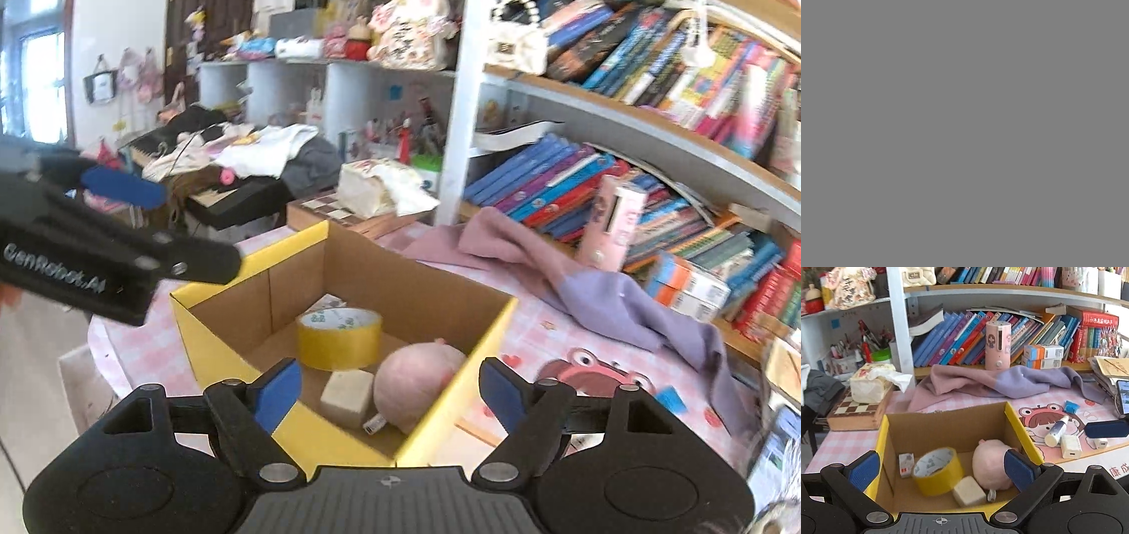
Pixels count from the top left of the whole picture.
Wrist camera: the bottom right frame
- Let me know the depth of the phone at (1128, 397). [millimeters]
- 528 millimeters
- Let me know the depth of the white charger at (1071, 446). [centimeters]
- 42.4 centimeters
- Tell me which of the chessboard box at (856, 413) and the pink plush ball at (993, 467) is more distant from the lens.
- the chessboard box
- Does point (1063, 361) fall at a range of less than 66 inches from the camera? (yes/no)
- yes
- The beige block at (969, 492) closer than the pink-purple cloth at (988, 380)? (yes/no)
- yes
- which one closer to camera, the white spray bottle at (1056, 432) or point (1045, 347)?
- the white spray bottle at (1056, 432)
